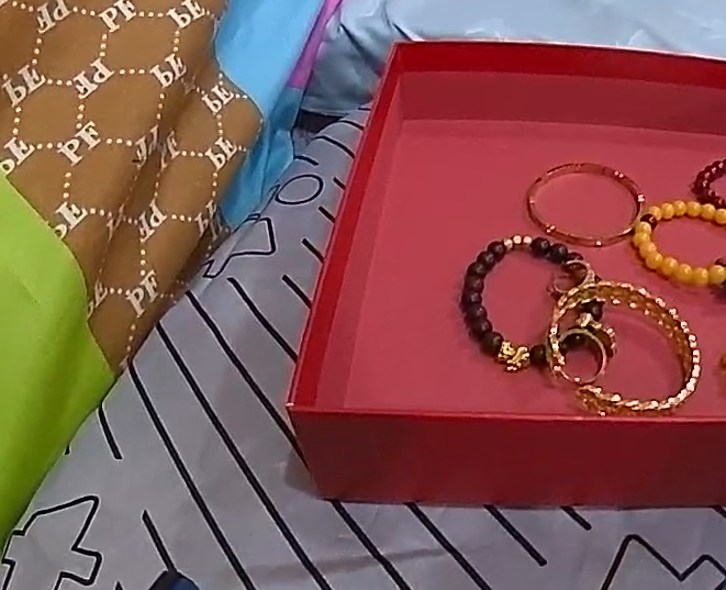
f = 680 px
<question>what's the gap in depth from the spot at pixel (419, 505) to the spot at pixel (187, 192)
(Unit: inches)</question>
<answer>3.7 inches</answer>
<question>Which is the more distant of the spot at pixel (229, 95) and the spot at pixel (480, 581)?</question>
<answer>the spot at pixel (229, 95)</answer>
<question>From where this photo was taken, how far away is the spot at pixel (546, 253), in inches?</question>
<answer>10.9 inches</answer>
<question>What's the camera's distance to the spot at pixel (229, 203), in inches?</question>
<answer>14.2 inches</answer>
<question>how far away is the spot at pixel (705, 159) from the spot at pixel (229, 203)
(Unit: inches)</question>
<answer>10.1 inches</answer>
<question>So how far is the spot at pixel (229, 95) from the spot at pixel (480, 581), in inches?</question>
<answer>10.1 inches</answer>
